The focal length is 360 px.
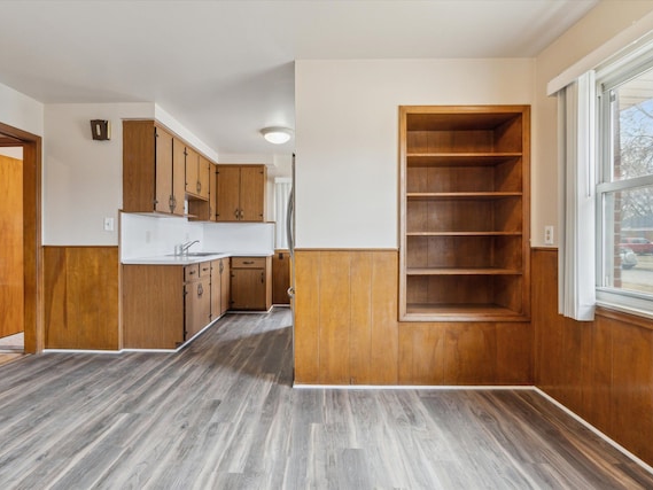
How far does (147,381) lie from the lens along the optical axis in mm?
2769

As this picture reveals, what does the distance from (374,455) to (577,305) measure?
141 centimetres

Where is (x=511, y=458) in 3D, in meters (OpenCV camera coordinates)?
(0.93, 1.08, 1.88)

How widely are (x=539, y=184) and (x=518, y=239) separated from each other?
42 cm

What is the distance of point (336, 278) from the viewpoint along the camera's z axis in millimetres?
2701

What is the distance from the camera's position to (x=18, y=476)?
1630 millimetres

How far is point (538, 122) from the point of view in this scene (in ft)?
8.74

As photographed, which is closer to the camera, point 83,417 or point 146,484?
point 146,484

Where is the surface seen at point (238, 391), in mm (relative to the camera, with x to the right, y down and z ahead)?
(-647, 1068, 2619)

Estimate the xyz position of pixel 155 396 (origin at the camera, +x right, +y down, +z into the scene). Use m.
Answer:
(-1.21, 1.07, 2.51)

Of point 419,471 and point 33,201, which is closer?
point 419,471

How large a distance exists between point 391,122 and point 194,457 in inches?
96.7

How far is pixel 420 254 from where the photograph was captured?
10.1ft

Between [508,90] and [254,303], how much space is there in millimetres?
4079

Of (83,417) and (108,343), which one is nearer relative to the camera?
(83,417)

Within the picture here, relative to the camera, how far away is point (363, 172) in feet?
8.85

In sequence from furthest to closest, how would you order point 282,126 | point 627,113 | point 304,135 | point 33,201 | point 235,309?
point 235,309
point 282,126
point 33,201
point 304,135
point 627,113

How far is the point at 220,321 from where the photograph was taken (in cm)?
478

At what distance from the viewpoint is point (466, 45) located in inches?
99.4

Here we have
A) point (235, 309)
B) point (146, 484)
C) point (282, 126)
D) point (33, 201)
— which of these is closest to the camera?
point (146, 484)

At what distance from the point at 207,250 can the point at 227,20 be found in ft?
13.7

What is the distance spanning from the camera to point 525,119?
2.71 meters

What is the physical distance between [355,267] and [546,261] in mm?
1300
